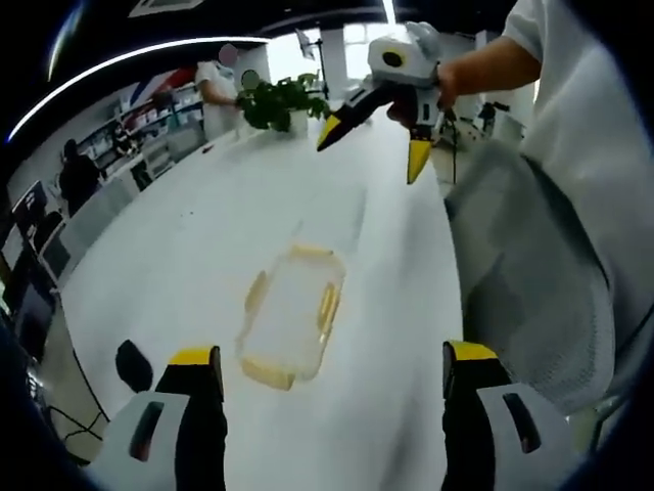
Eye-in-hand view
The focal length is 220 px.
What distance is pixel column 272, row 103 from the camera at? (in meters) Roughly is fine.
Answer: ~0.67 meters.
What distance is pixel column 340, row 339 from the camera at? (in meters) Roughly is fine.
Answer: ~0.24 meters.
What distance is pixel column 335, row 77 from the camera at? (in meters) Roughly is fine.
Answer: ~3.86 meters.
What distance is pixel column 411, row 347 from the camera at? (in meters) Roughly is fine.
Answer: ~0.22 meters.
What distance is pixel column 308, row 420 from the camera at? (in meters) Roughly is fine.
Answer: ~0.17 meters.
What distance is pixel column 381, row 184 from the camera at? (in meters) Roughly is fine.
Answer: ~0.48 meters.
